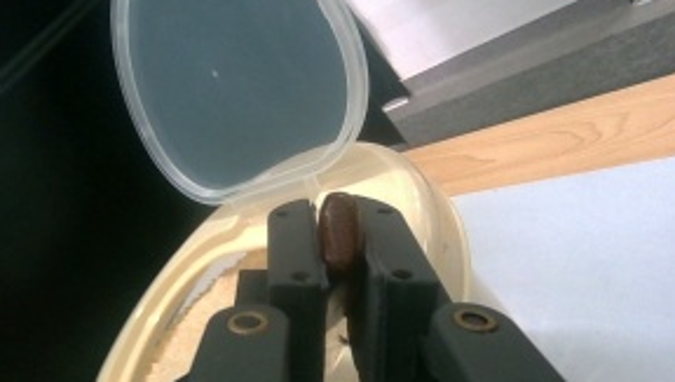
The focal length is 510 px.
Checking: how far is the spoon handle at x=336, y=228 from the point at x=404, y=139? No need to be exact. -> 189 cm
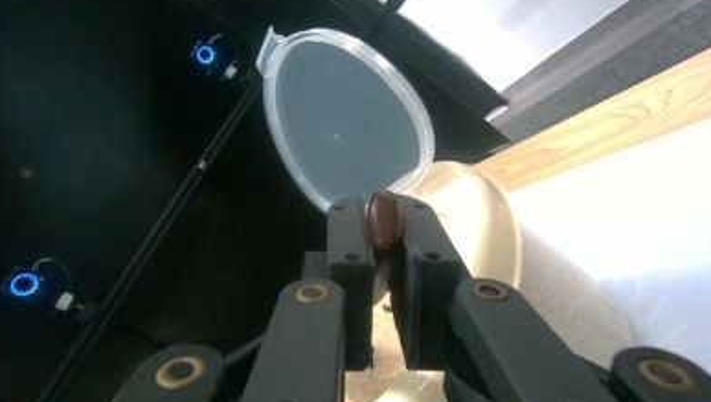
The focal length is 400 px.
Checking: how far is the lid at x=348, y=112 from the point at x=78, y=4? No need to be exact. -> 145 cm
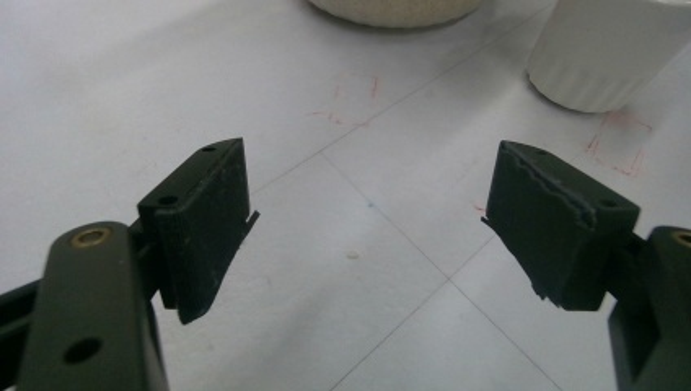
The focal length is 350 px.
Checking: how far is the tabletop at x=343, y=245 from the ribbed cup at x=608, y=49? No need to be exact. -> 16 cm
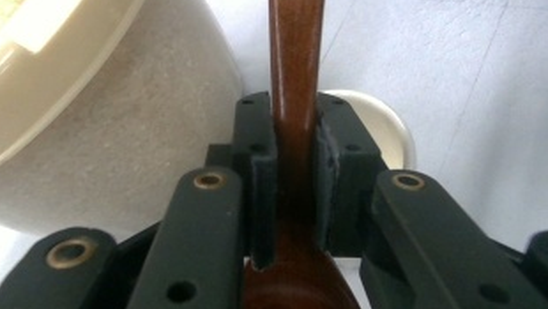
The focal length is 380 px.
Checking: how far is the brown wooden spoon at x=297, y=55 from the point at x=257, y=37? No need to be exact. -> 21 cm
